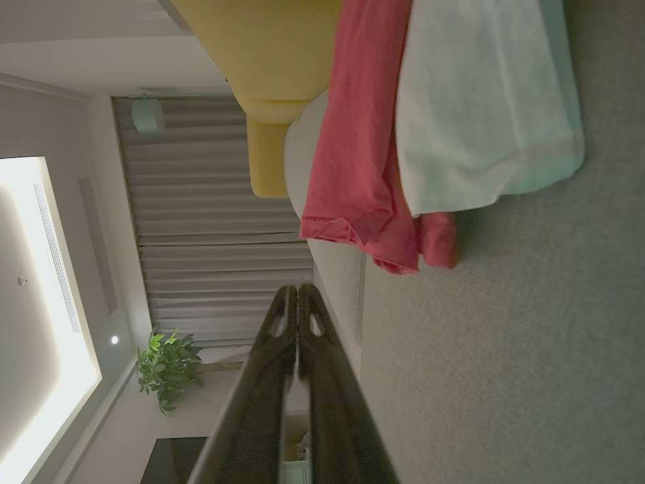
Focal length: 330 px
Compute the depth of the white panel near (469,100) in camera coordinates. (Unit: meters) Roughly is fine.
0.14 m

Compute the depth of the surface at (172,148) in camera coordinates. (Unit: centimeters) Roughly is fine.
341 cm

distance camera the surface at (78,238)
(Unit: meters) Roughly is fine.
2.98 m

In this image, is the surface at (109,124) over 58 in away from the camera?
yes

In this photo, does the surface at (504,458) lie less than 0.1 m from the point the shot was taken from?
no

